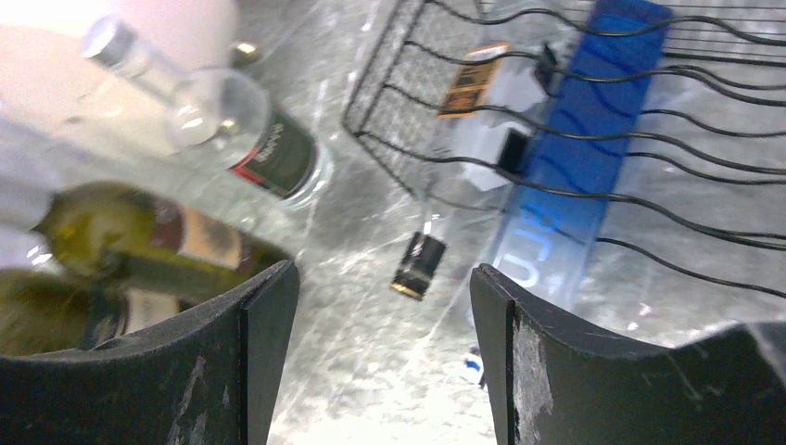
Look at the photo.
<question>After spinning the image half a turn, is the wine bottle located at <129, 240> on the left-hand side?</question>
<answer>no</answer>
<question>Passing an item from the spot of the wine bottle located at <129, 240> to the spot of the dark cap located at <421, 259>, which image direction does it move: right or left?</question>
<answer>right</answer>
